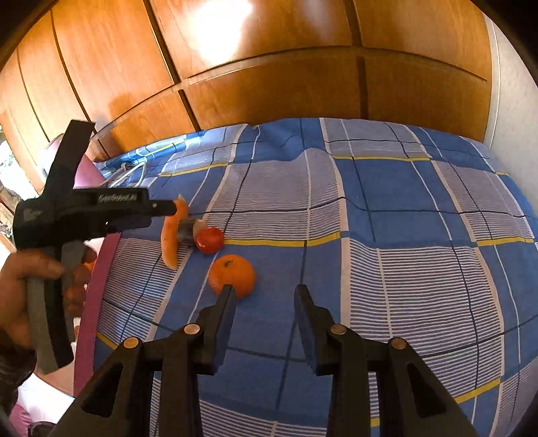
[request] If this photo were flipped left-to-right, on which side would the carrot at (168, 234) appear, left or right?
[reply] right
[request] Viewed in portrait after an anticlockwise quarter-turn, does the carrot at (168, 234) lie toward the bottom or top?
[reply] bottom
